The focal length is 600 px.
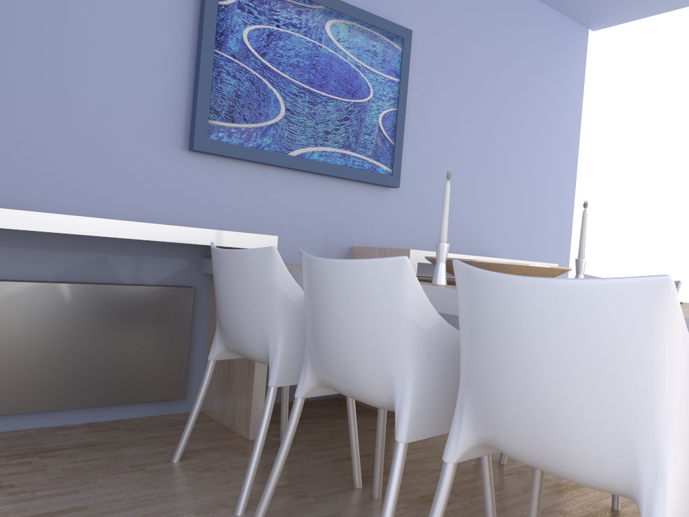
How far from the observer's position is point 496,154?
13.2 ft

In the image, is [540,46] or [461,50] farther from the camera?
[540,46]

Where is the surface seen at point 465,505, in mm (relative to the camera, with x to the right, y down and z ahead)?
(397, 807, 1948)

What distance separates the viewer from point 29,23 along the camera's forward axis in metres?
2.28

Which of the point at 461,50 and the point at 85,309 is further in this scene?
the point at 461,50

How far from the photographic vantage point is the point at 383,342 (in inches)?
55.4

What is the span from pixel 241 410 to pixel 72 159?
1.24 m

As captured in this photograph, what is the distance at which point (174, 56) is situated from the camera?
2.63 m

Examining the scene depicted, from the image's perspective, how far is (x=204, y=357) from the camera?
9.18ft

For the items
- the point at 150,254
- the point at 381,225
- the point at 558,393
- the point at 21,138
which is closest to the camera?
the point at 558,393

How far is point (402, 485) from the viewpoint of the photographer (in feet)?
6.82

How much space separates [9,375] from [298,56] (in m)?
1.90

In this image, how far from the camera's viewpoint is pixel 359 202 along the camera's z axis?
3.32 metres

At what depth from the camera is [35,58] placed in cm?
230

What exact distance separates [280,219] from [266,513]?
61.8 inches

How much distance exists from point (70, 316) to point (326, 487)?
3.94 ft

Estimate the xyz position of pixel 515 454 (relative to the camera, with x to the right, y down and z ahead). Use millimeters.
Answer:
(327, 376, 1144)

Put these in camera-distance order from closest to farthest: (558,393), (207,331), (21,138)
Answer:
(558,393) < (21,138) < (207,331)

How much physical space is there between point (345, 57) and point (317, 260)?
191 centimetres

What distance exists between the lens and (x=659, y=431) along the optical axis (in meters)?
0.94

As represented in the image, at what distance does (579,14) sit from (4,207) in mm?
4033

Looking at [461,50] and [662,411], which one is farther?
[461,50]

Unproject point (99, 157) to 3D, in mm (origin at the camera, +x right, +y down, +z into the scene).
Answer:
(-1008, -417, 2460)
